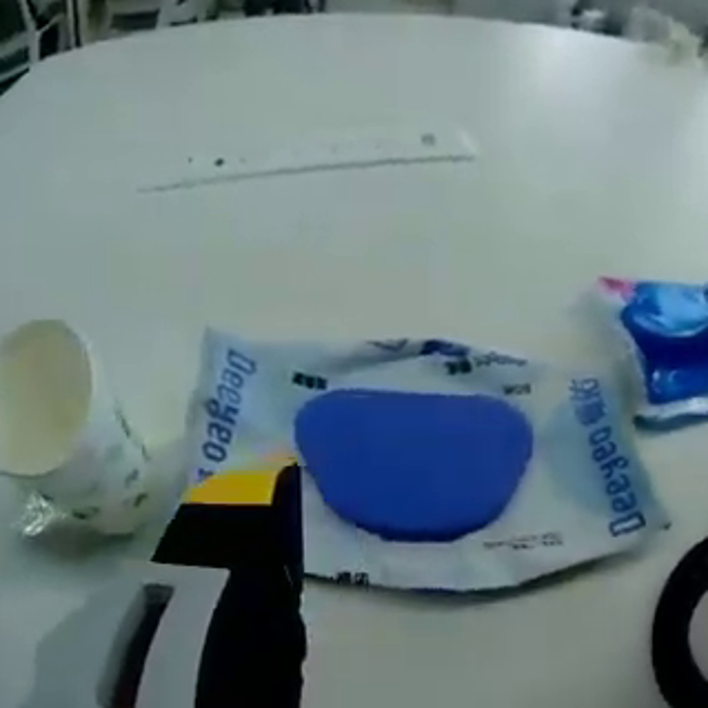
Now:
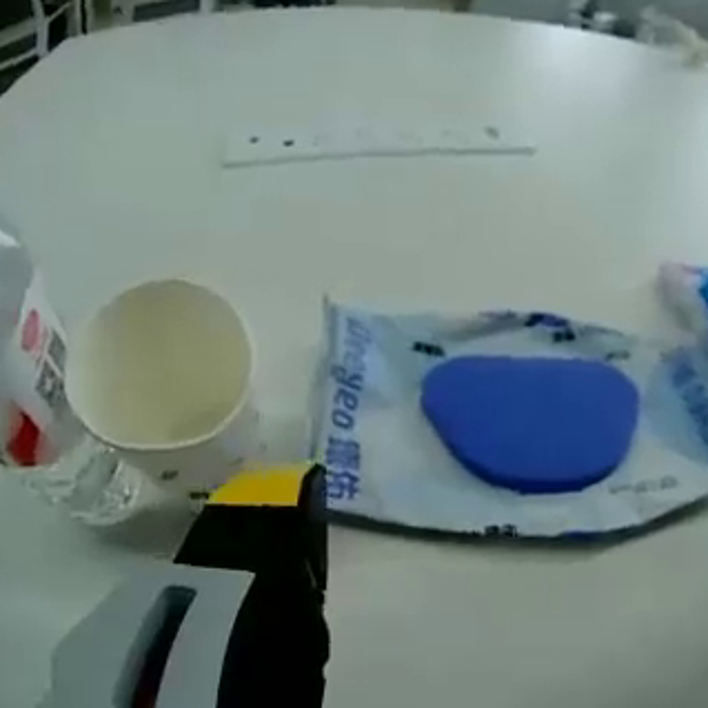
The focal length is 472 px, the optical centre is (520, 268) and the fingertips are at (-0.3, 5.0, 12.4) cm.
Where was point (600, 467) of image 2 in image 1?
[476, 517]
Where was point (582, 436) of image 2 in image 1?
[460, 481]
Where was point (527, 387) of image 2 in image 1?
[406, 425]
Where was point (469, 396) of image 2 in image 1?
[343, 434]
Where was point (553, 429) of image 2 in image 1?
[427, 473]
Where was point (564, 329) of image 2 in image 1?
[460, 359]
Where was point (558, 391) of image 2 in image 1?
[439, 431]
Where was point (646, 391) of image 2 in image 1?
[545, 432]
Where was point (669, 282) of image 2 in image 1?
[593, 302]
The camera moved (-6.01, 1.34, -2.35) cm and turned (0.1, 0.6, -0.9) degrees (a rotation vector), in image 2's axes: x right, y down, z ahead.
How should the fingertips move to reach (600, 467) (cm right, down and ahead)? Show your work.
In image 1: (476, 517)
Lens distortion: too large to triangulate
Depth by eye ≈ 20.2 cm
Right of the camera ≈ 3.7 cm
Down from the camera ≈ 9.2 cm
Offset = (right, down, depth) - fingertips = (3.7, 9.2, 20.2) - (-0.3, 5.0, 12.4) = (4.0, 4.2, 7.8) cm
Between the fingers? no
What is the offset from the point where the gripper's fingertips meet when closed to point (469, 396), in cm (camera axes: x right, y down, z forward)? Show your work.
In image 1: (343, 434)
Lens distortion: too large to triangulate
Depth by eye ≈ 21.6 cm
Right of the camera ≈ -2.4 cm
Down from the camera ≈ 6.0 cm
Offset = (right, down, depth) - fingertips = (-2.4, 6.0, 21.6) - (-0.3, 5.0, 12.4) = (-2.1, 1.0, 9.2) cm
Between the fingers? no
